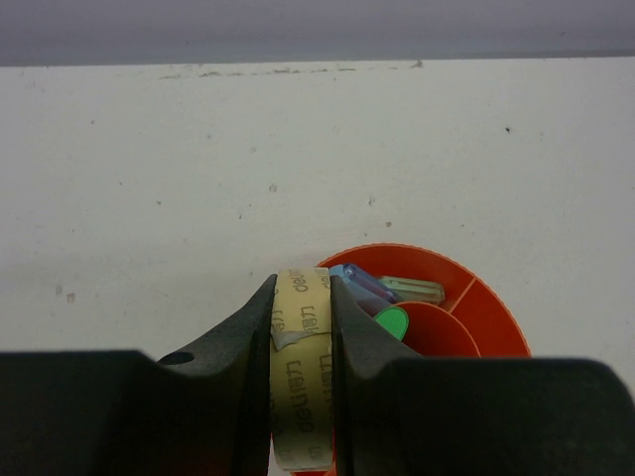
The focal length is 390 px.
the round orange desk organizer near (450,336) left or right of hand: Right.
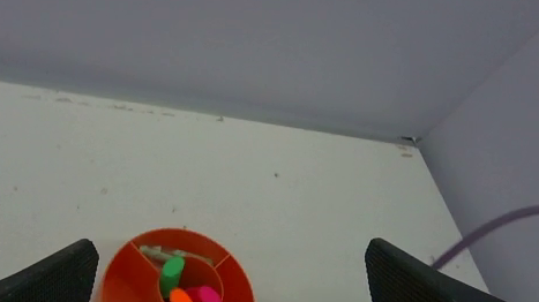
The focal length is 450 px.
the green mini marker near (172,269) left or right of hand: Left.
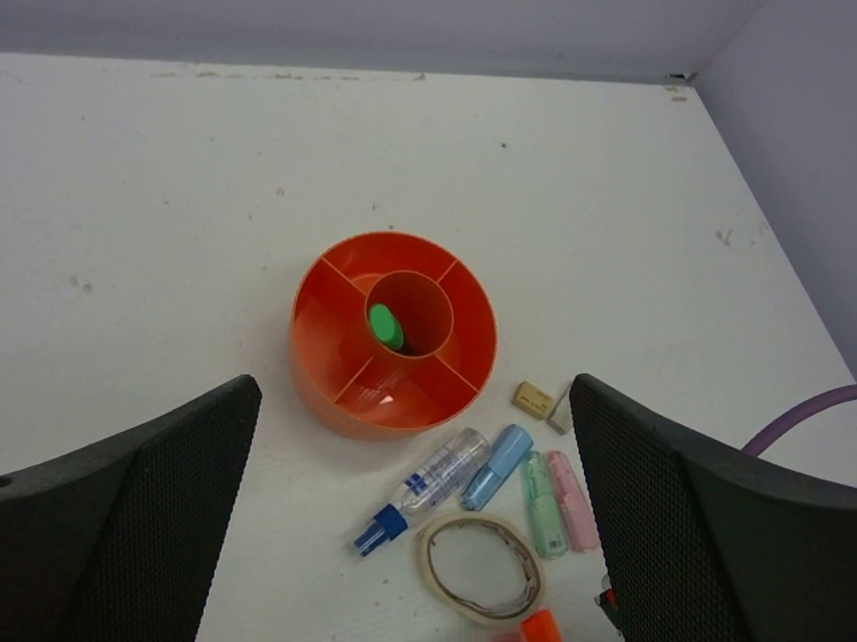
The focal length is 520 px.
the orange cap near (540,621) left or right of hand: Right.
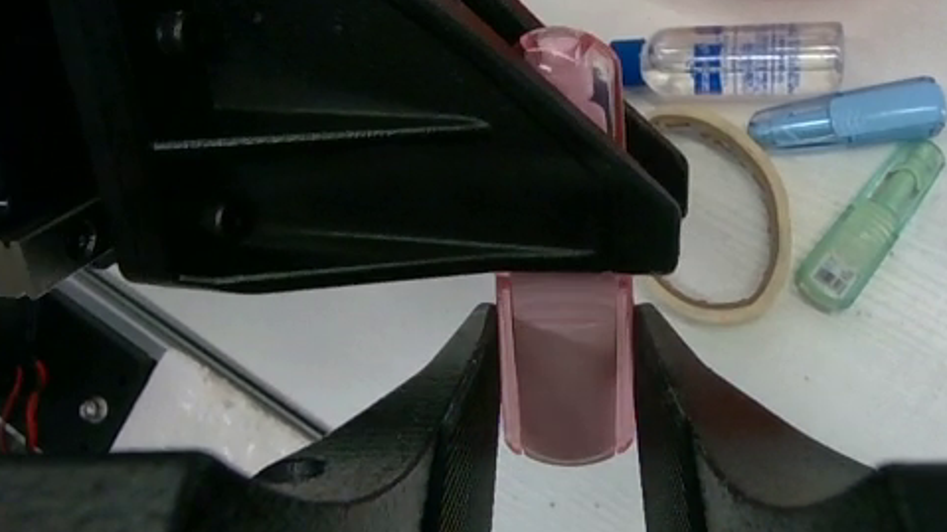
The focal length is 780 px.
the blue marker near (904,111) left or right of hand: Right.
